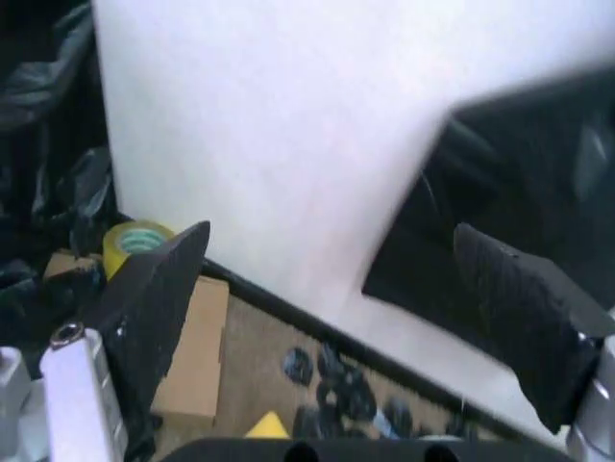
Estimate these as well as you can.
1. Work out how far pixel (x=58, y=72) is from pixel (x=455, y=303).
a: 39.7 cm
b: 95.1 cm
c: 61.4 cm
c
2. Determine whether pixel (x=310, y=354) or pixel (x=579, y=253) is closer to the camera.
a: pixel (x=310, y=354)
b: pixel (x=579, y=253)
b
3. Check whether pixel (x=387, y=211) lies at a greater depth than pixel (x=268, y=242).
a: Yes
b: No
b
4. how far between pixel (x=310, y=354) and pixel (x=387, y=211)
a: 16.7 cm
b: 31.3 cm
b
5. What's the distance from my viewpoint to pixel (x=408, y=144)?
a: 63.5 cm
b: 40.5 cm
b
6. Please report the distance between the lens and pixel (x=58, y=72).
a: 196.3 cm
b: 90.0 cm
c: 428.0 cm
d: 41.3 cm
d
